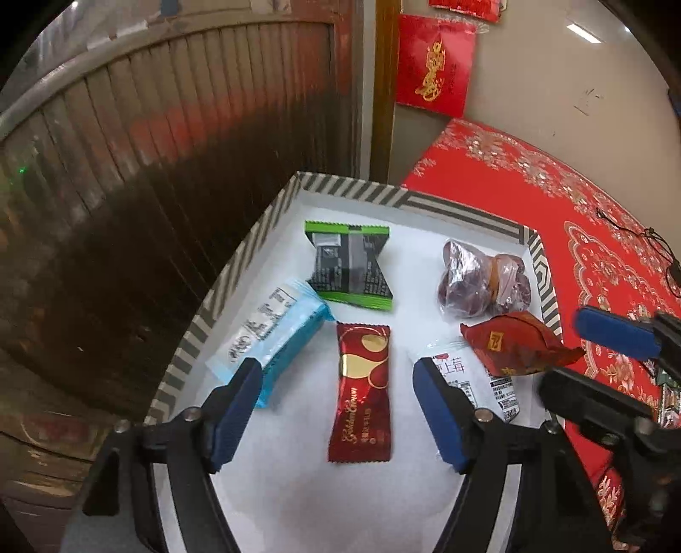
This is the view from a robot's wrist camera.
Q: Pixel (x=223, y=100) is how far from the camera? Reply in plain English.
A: Along the camera's viewing axis, pixel (x=223, y=100) is 21.7 cm out.
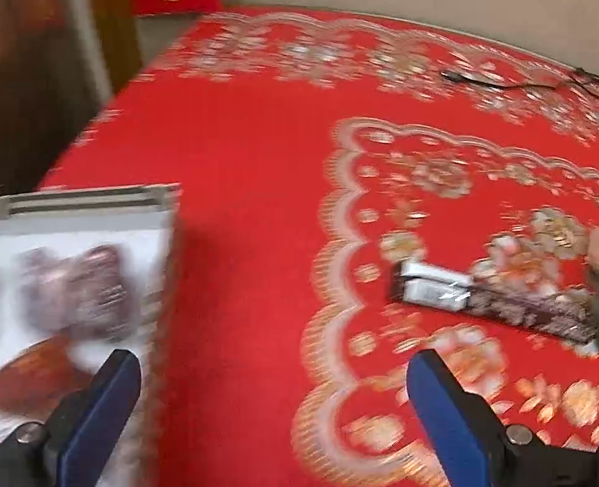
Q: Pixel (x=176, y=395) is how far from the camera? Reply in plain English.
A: Along the camera's viewing axis, pixel (x=176, y=395) is 16.9 cm out.
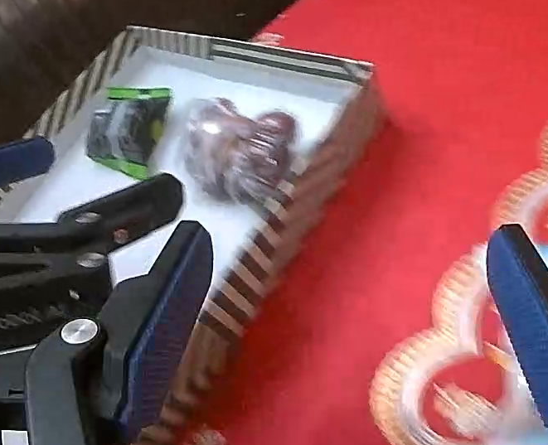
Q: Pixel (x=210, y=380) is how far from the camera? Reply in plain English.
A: Along the camera's viewing axis, pixel (x=210, y=380) is 22.4 cm out.
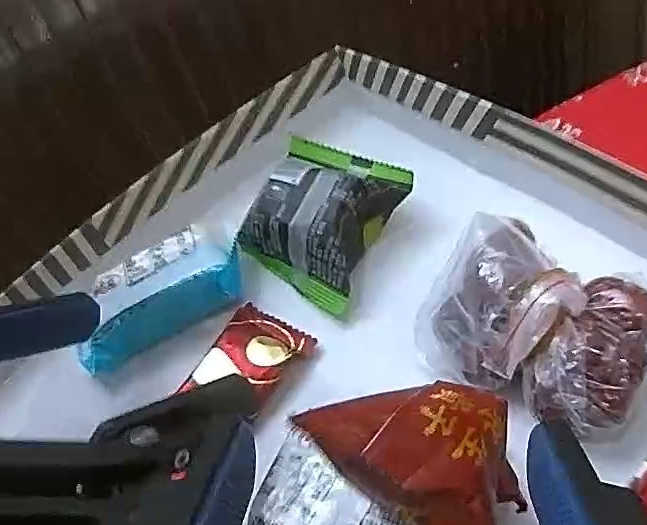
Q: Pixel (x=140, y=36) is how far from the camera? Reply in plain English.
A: Along the camera's viewing axis, pixel (x=140, y=36) is 36.4 cm out.
